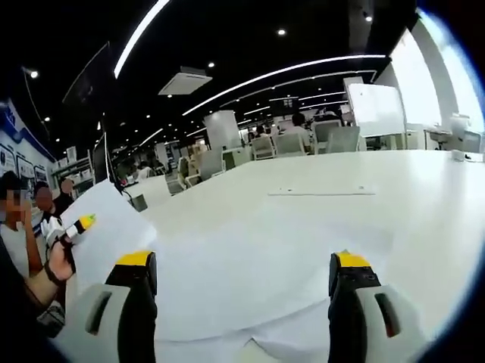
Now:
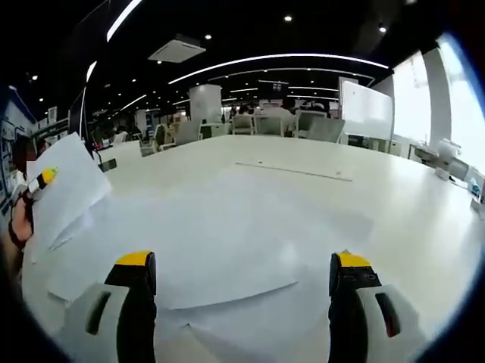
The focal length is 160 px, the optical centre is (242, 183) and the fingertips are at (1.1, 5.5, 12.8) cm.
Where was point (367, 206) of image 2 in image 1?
[391, 219]
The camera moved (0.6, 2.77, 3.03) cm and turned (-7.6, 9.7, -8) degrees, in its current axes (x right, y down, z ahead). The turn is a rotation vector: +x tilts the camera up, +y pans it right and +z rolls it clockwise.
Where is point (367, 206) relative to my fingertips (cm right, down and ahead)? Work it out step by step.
Match in image 1: (391, 219)
Lens distortion: too large to triangulate
Depth by eye ≈ 19.7 cm
Right of the camera ≈ 20.0 cm
Down from the camera ≈ 3.8 cm
From the fingertips = (right, down, depth) − fingertips = (20.0, 3.8, 19.7) − (1.1, 5.5, 12.8) = (18.9, -1.7, 6.9) cm
Between the fingers? no
